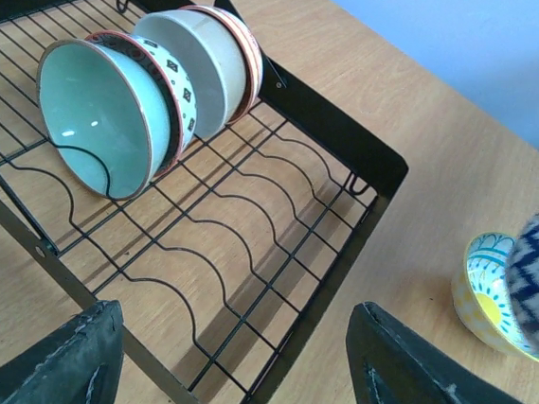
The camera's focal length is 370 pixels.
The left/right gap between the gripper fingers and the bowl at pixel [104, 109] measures 0.112 meters to the left.
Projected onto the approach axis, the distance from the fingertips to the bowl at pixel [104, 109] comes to 0.236 meters.
